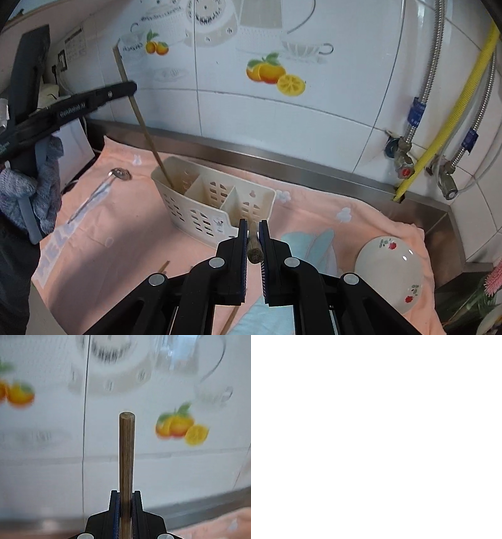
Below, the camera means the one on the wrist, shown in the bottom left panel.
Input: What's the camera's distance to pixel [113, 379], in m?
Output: Approximately 0.247 meters.
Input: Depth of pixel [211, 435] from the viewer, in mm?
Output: Approximately 333 millimeters.
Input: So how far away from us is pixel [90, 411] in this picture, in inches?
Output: Approximately 10.0 inches.
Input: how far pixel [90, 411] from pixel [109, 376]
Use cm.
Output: Approximately 4.8 centimeters.
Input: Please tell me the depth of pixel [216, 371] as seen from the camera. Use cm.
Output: Approximately 28.2 centimeters.
